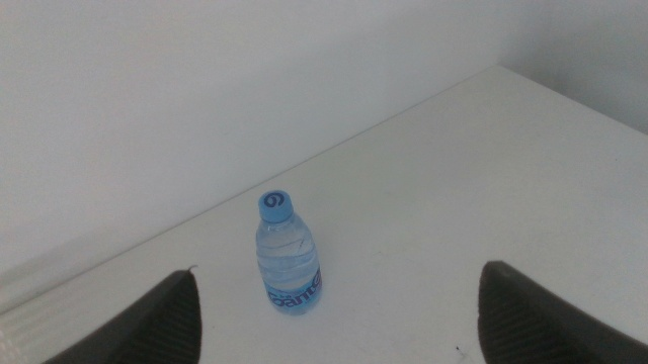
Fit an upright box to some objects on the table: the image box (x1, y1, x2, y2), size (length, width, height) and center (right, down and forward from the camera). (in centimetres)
blue plastic water bottle: [256, 190, 322, 315]; [5.2, 4.2, 16.8]; [-3.5, 8.8, 48.1] cm

